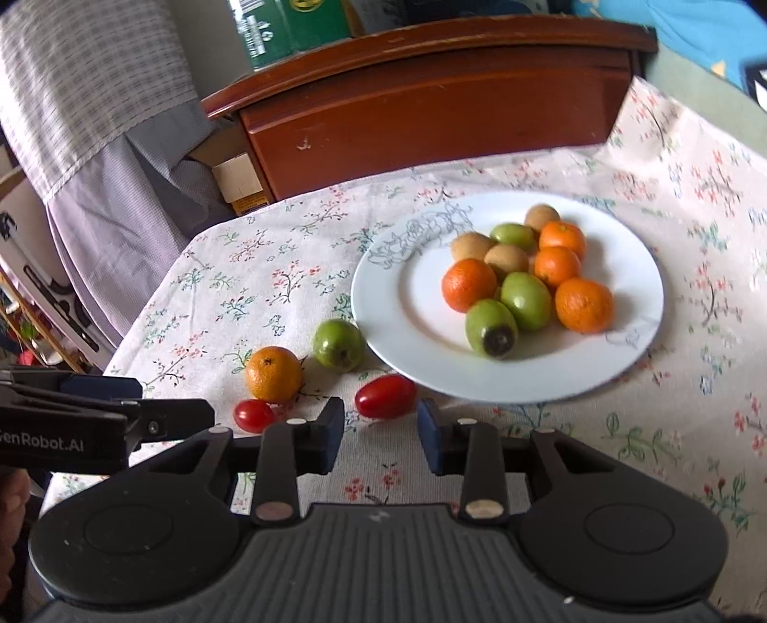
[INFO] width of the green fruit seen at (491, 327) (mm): 26
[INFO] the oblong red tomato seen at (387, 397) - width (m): 0.030
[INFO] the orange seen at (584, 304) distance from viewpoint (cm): 16.0
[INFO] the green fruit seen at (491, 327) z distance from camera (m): 0.164
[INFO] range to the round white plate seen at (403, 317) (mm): 215
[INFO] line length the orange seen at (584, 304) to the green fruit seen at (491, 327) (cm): 5.2
